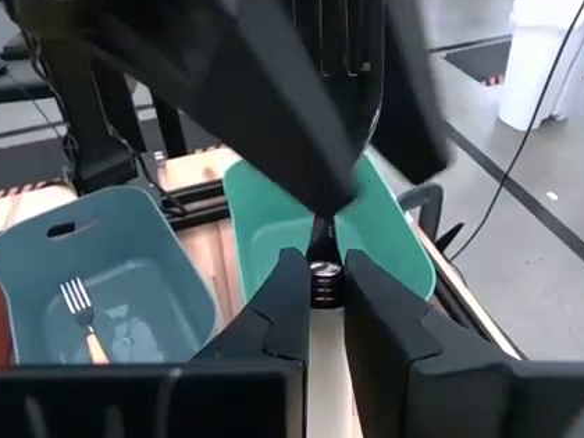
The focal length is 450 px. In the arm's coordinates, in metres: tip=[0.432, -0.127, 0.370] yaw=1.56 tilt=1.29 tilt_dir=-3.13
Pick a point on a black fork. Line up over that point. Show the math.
Black fork: at (342, 50)
Where the gripper would land: (330, 265)
Error right in the picture: about 0.006 m
Error up in the picture: about 0.027 m
Picture right, in the arm's axes = (cos(yaw), sin(yaw)) = (cos(1.56), sin(1.56)) = (0.011, 1.000)
Picture up, in the arm's axes = (-sin(yaw), cos(yaw)) = (-1.000, 0.011)
Move = error right * picture right + error up * picture up = 0.006 * (0.011, 1.000) + 0.027 * (-1.000, 0.011) = (-0.027, 0.006) m
Goal = tip + move = (0.432, -0.127) + (-0.027, 0.006) = (0.405, -0.121) m
Length of the move = sqrt((-0.027)^2 + 0.006^2) = 0.028 m
Lined up before the move (within 0.02 m)? 0.028 >= 0.02, so no
